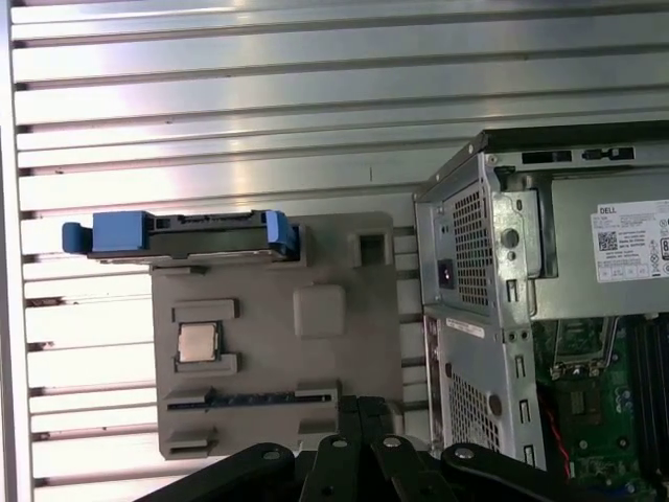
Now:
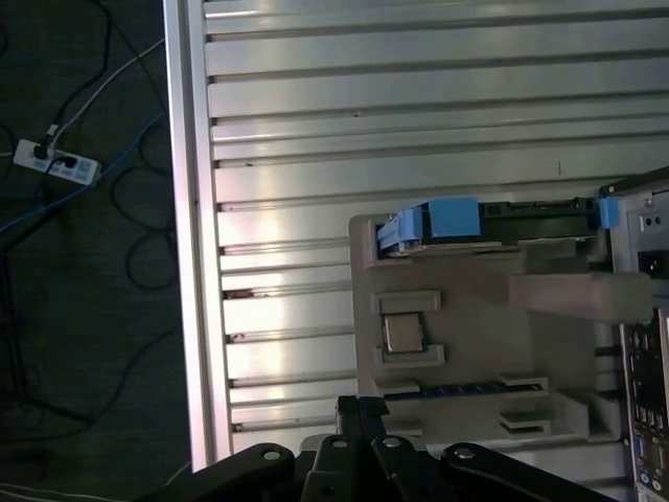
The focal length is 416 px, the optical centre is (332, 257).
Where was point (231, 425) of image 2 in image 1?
[32, 434]
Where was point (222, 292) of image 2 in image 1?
[25, 300]
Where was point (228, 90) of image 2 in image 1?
[36, 97]
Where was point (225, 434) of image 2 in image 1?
[25, 444]
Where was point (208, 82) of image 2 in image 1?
[15, 88]
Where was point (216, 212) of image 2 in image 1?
[21, 220]
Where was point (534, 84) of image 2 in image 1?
[347, 88]
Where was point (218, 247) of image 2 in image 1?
[22, 255]
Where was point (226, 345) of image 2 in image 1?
[28, 354]
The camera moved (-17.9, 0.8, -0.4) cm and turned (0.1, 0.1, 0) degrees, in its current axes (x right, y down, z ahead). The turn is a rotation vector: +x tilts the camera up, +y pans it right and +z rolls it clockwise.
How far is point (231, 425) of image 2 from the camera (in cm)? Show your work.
Same point in image 1: (32, 434)
Lens distortion: small
With the camera's turn undone = (32, 434) rotated by (-0.1, -0.1, 0) degrees = (31, 435)
Shift in x = 31 − 231 = -200 px
Pixels from centre = 31 − 332 = -301 px
Depth = (focal length × move right − pixels from centre × move ahead) / shift = (416 × (-17.9) − (-301) × (-0.4)) / (-200) = (-7446.4 − 120.4) / (-200) = -7566.8 / (-200) = 37.8 cm
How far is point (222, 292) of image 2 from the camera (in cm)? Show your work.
Same point in image 1: (25, 300)
Lens distortion: small
With the camera's turn undone = (25, 300) rotated by (-0.1, -0.1, 0) degrees = (24, 301)
Shift in x = 24 − 222 = -198 px
Pixels from centre = 24 − 332 = -308 px
Depth = (focal length × move right − pixels from centre × move ahead) / shift = (416 × (-17.9) − (-308) × (-0.4)) / (-198) = (-7446.4 − 123.2) / (-198) = -7569.6 / (-198) = 38.2 cm
